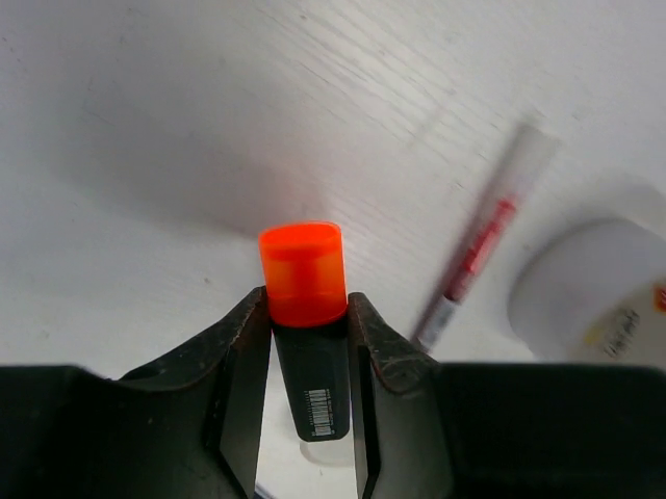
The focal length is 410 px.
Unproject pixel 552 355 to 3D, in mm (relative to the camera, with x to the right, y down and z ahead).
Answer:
(106, 47, 188)

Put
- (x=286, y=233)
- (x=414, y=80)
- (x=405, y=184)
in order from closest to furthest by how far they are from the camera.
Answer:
(x=286, y=233), (x=414, y=80), (x=405, y=184)

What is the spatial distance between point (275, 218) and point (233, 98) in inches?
1.93

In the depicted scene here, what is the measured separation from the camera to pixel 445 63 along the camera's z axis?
0.147m

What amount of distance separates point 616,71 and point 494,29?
58mm

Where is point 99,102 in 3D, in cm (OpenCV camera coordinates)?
(-7.5, -5.0, 13.4)

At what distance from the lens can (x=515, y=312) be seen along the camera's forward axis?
0.214 meters

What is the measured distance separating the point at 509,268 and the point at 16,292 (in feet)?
0.728

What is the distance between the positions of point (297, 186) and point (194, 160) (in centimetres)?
4.0

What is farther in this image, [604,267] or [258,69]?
[604,267]

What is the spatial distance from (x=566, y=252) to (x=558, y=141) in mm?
54

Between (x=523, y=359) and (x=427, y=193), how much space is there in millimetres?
137

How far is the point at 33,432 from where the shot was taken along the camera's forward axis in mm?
35

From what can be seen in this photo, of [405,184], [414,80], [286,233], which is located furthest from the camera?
[405,184]

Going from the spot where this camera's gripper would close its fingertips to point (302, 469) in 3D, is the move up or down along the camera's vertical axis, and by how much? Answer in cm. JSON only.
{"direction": "down", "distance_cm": 12.3}

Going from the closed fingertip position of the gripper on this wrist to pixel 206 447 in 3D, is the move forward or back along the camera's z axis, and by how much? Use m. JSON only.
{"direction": "back", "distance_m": 0.077}

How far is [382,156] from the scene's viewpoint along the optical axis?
162 millimetres

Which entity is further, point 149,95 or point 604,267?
point 604,267

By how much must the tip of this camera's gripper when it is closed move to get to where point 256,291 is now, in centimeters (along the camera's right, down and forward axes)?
(-1.8, -0.4, -1.1)

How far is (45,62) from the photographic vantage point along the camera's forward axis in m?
0.126

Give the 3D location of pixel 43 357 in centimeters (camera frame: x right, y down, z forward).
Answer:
(-12.7, 4.7, 18.2)

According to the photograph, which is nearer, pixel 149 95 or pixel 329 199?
pixel 149 95

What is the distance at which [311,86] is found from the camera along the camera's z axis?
143 millimetres

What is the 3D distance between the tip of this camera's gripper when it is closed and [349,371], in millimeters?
32

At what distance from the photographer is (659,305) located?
0.711 ft

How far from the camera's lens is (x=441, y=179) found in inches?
6.75

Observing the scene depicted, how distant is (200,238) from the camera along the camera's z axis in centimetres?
16.6
